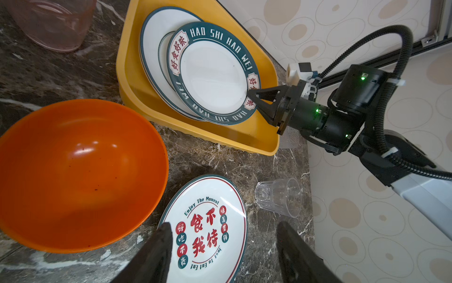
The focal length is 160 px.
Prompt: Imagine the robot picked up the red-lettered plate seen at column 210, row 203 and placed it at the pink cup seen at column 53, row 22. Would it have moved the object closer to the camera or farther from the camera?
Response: closer

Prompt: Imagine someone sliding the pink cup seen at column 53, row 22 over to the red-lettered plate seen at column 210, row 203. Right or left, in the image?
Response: right

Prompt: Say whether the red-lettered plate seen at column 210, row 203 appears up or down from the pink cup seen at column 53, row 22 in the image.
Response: down

